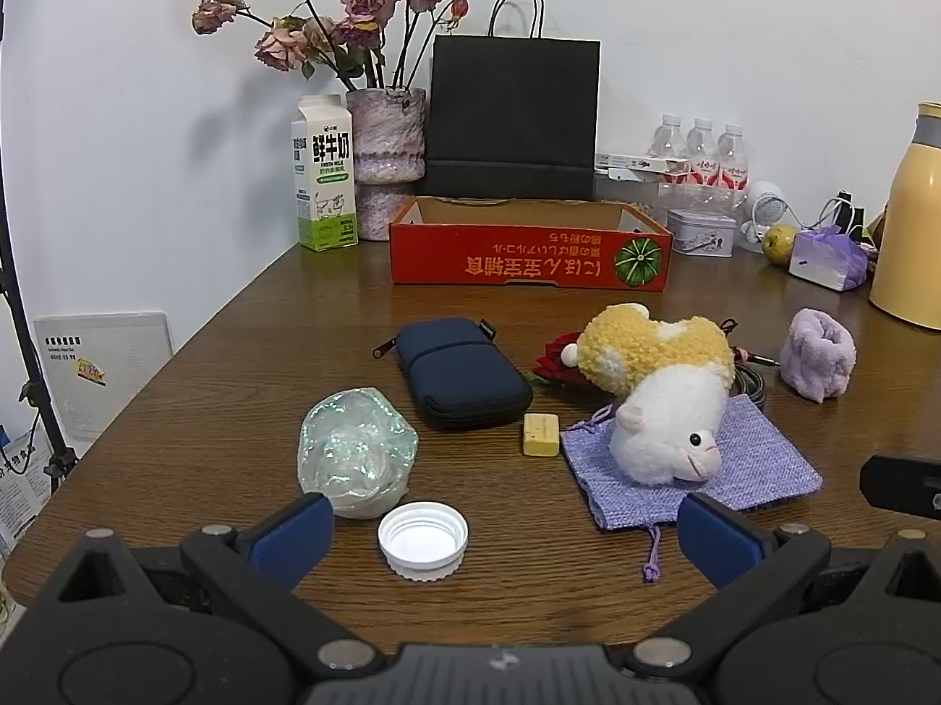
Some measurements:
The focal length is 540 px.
In comparison to the milk carton seen at x=323, y=176, how is the white bottle cap seen at x=422, y=541 placed relative to the camera: farther or closer?
[1] closer
[2] farther
[1]
To get to the yellow eraser-like block seen at x=542, y=436 in this view, which way must the mottled vase slide, left or right?
[1] right
[2] left
[1]
Looking at the picture, is the mottled vase down or up from the white bottle cap seen at x=422, y=541? Just say which.
[1] up
[2] down
[1]
To place the black paper bag seen at x=513, y=118 at the iridescent crumpled wrap seen at x=356, y=450, would a person move it down or up in the picture?
[1] up
[2] down
[2]
The milk carton seen at x=323, y=176 is the destination. Which way should the red cardboard tray seen at x=531, y=259 be pushed: left or right?
[1] right
[2] left
[2]
The yellow eraser-like block seen at x=542, y=436 is the destination. Which way should the iridescent crumpled wrap seen at x=356, y=450 be pushed: left or right?
[1] left
[2] right
[2]
